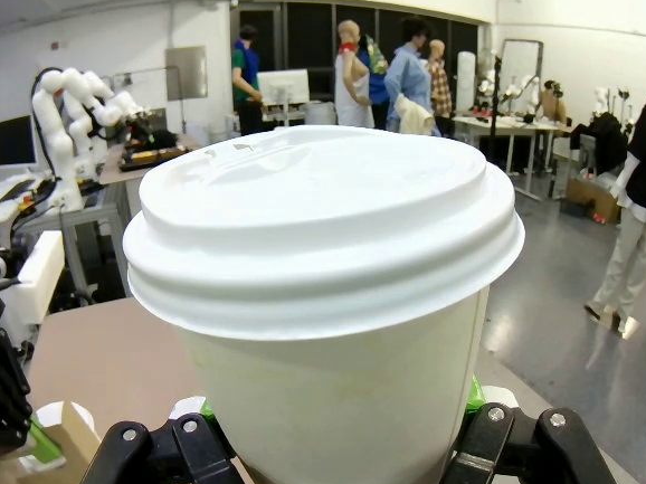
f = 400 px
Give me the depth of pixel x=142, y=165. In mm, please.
1956 mm
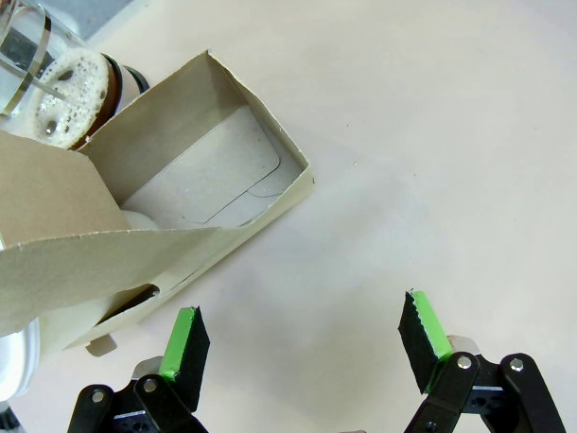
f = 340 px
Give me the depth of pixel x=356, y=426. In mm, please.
226 mm
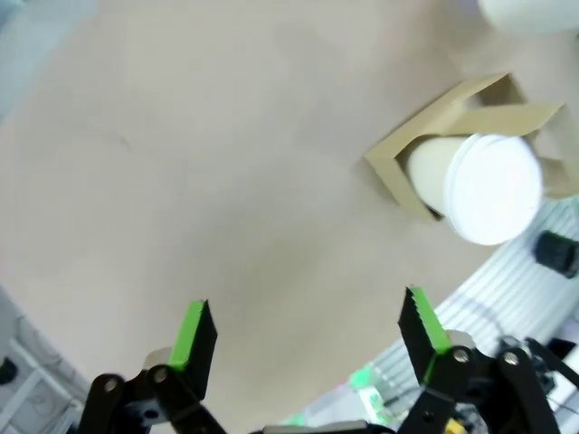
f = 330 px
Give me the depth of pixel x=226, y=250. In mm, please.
386 mm
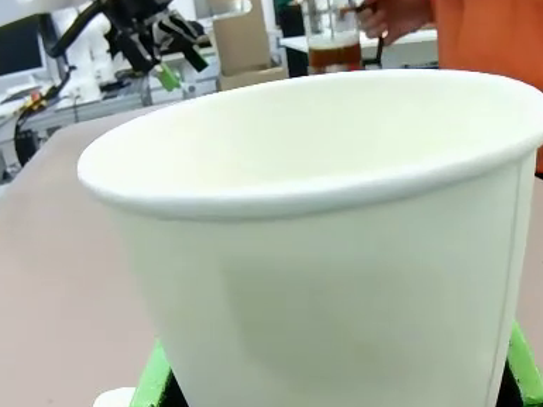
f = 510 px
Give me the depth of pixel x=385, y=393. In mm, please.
72 mm
